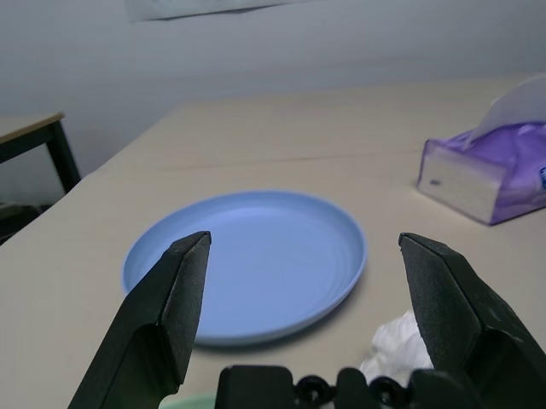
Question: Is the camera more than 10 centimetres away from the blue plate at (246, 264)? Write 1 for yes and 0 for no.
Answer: 1

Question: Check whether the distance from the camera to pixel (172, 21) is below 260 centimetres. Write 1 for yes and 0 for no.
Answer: 1

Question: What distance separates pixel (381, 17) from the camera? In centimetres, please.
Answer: Depth: 135.2 centimetres.

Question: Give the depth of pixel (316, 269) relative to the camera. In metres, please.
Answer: Roughly 0.260 metres from the viewpoint.

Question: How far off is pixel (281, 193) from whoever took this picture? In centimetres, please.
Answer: Roughly 34.7 centimetres.

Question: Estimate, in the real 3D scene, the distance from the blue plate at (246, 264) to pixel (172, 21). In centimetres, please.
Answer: The distance is about 142.2 centimetres.

